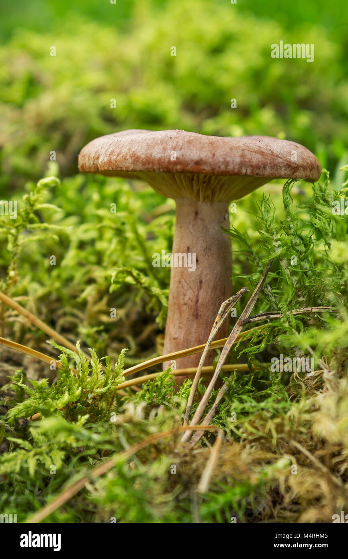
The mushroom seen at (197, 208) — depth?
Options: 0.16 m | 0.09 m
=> 0.16 m
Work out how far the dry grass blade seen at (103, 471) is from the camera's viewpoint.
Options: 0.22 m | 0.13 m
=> 0.13 m
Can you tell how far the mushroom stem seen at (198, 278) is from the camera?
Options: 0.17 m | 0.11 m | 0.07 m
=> 0.17 m
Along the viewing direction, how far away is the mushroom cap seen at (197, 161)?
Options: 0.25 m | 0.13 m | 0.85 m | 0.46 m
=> 0.13 m
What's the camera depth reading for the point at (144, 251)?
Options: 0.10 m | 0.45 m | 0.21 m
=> 0.21 m
